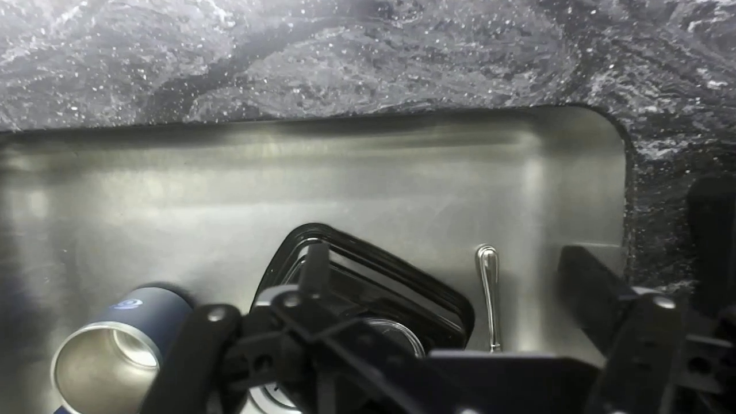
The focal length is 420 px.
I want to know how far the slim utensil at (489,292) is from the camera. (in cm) 44.9 centimeters
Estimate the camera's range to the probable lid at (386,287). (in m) 0.412 meters
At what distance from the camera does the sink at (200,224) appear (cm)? 42.1 centimeters
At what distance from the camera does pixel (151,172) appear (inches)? 16.1 inches
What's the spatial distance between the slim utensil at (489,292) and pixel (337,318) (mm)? 380 millimeters
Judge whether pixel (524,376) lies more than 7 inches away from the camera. no
